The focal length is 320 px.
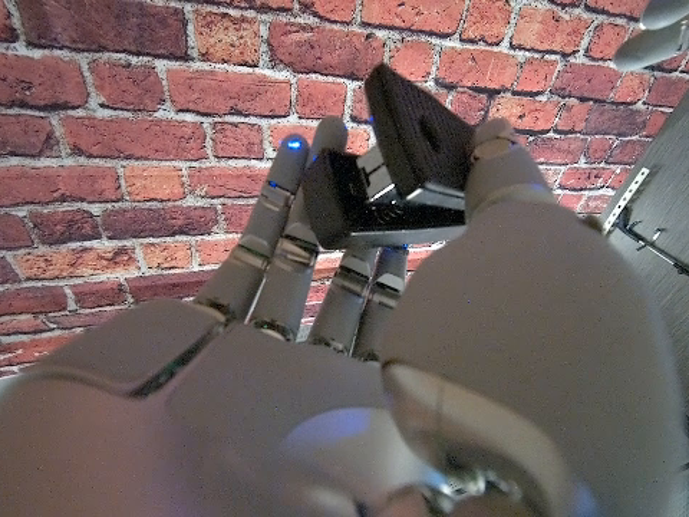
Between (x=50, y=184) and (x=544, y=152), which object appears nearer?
(x=50, y=184)

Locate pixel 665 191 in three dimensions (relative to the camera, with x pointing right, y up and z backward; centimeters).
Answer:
(158.5, 30.3, -154.7)

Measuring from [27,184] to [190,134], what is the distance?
246 mm

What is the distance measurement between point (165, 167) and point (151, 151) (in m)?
0.028

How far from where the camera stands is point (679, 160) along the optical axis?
4.890ft

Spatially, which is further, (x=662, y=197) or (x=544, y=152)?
(x=662, y=197)

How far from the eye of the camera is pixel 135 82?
1.543ft

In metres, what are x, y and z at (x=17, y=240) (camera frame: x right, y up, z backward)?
(-0.532, 0.026, -0.538)

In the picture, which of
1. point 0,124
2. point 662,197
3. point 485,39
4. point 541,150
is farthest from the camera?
point 662,197

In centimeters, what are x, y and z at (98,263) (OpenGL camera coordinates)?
(-44.8, -0.9, -59.6)

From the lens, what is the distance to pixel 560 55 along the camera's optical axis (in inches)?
24.76

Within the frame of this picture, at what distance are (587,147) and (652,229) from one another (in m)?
1.278

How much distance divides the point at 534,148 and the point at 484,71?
23.6 centimetres

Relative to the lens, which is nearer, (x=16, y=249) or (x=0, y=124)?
(x=0, y=124)

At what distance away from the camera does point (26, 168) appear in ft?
1.602

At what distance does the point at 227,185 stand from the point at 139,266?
0.227 m

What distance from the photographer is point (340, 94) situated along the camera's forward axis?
0.553 m

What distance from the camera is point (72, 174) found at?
509 millimetres

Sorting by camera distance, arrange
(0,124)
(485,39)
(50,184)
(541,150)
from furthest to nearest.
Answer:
(541,150)
(485,39)
(50,184)
(0,124)

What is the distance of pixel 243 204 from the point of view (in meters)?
0.612

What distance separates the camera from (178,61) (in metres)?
0.470

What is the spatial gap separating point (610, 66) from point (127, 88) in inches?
35.95

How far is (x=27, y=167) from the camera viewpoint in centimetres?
48.8
